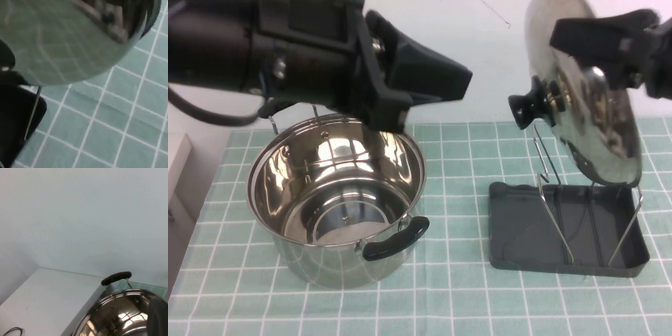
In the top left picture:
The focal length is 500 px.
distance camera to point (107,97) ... 0.603 m
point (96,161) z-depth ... 0.547 m
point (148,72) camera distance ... 0.644 m
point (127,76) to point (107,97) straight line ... 0.046 m
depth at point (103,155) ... 0.553 m
